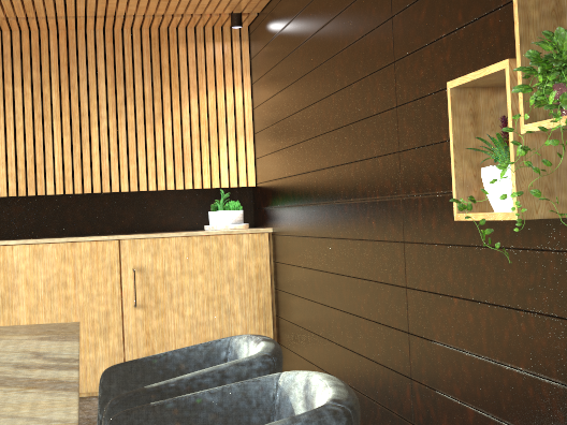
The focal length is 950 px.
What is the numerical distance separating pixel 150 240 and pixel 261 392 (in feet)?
16.3

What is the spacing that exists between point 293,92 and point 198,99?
188 centimetres

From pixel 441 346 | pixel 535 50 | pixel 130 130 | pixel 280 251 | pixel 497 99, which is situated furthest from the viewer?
pixel 130 130

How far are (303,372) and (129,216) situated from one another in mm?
5875

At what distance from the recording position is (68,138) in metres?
8.07

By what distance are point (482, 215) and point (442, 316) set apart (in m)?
1.14

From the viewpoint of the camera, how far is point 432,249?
4334 millimetres

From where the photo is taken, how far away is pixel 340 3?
555 centimetres

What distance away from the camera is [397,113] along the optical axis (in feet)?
15.4

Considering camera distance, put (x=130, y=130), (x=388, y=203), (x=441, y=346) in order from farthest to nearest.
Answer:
(x=130, y=130)
(x=388, y=203)
(x=441, y=346)

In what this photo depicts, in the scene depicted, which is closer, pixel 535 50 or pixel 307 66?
pixel 535 50

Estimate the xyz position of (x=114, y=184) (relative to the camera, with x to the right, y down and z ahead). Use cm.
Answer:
(-146, -25, 815)

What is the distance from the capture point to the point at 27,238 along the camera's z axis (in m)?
8.00

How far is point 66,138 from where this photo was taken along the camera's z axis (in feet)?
26.5

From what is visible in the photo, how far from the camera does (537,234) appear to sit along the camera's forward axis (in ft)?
11.0

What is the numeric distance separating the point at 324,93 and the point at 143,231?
117 inches

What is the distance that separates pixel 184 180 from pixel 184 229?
0.43 m

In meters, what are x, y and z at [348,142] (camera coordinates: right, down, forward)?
(0.37, -0.41, 5.54)

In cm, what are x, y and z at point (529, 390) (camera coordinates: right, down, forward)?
(87, 63, 348)

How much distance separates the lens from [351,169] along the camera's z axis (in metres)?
5.50

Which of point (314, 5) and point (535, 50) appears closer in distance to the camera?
point (535, 50)

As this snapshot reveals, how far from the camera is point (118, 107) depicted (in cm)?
817

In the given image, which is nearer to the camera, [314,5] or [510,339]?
[510,339]
